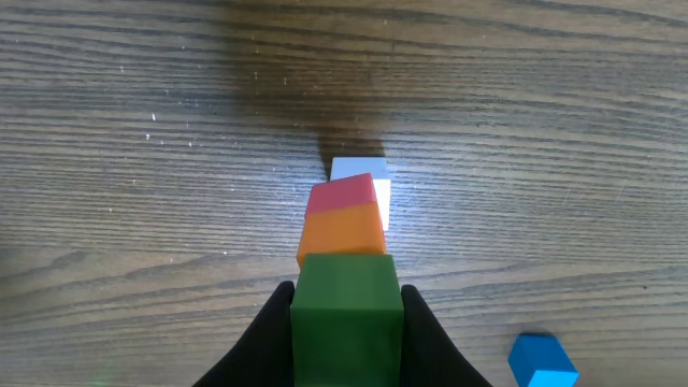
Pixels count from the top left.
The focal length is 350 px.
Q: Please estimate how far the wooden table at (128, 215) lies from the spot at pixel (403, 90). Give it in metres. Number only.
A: 0.157
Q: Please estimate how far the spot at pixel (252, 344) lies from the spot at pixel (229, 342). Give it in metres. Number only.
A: 0.185
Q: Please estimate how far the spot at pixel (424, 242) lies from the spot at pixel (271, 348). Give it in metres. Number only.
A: 0.134
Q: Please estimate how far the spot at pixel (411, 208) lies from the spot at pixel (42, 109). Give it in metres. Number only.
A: 0.184
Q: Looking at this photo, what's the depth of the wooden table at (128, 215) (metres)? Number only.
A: 0.189
